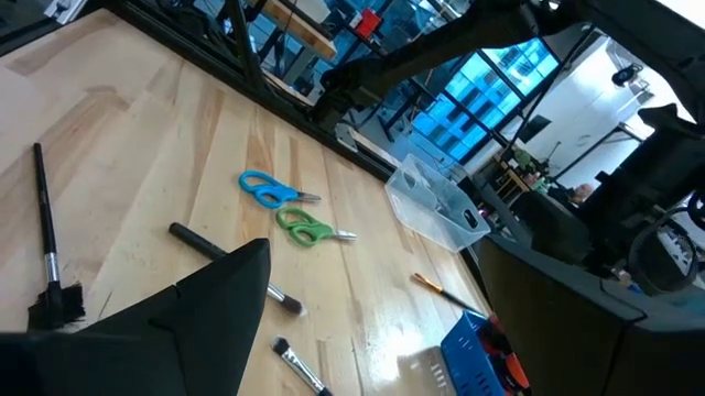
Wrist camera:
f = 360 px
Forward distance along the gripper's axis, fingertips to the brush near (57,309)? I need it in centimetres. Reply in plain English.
The forward offset of the brush near (57,309) from the gripper's fingertips along the approach axis is 6.7 centimetres.
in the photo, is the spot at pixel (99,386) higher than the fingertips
No.
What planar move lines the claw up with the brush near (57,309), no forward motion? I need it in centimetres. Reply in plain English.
The planar move that aligns the end effector with the brush near (57,309) is 17.4 centimetres to the left and 7.4 centimetres down.
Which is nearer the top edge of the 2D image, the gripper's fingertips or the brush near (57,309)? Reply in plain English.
The gripper's fingertips are nearer the top of the 2D image than the brush near (57,309).
